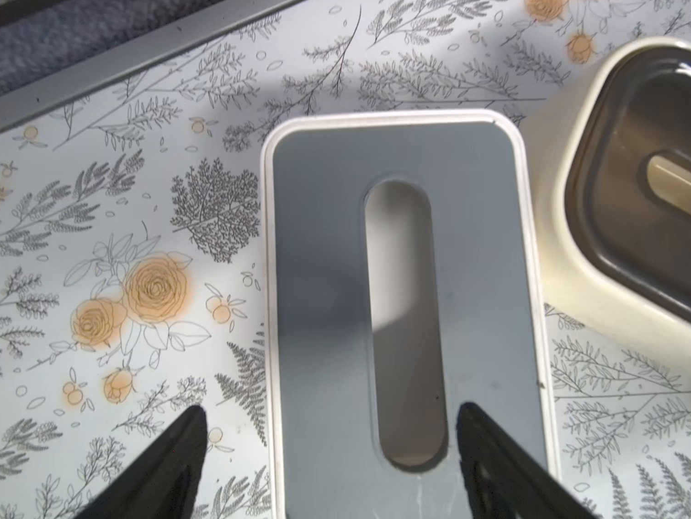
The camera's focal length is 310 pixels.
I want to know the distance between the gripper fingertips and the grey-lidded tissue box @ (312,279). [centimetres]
6 centimetres
